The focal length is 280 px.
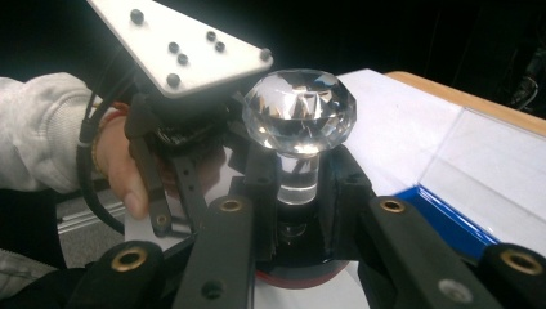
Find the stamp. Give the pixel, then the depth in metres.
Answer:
(296,121), 0.072 metres

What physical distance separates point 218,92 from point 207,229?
10.7cm

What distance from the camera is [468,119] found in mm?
408

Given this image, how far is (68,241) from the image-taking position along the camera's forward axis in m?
1.10

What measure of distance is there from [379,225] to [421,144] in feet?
1.12

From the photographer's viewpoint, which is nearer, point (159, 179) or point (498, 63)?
point (159, 179)

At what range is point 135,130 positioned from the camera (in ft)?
0.56

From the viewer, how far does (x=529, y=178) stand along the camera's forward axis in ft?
0.97

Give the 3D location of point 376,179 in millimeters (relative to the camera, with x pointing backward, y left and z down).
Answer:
(-308, -115, 28)

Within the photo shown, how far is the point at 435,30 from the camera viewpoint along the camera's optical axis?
121.0cm

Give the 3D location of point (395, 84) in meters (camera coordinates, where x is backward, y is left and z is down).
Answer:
(-0.527, -0.234, -0.132)

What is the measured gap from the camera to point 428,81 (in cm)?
57.2

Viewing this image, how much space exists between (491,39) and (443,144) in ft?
3.87

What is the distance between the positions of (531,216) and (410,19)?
121.8cm

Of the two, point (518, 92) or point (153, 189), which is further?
point (518, 92)

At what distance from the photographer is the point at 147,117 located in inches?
6.97

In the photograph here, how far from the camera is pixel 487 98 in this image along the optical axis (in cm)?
131.1
